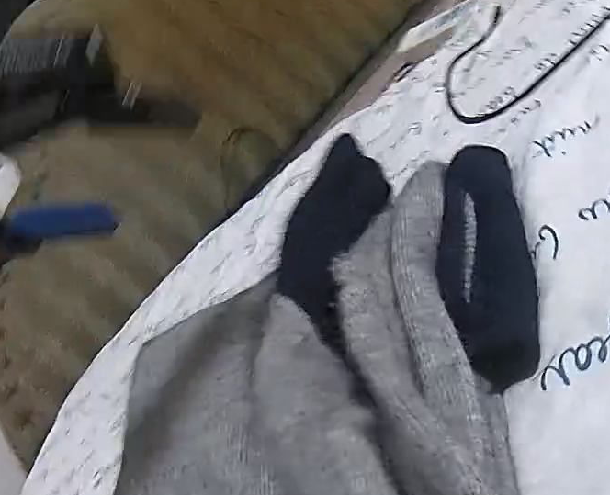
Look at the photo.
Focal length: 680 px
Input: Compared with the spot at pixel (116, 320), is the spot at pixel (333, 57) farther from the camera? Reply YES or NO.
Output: YES
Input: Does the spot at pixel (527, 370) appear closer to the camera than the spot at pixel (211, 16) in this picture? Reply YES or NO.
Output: YES
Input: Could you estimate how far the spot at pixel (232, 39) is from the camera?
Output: Around 4.1 feet
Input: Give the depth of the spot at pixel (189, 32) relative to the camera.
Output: Around 4.0 feet
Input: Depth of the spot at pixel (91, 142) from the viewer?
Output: Around 3.8 feet
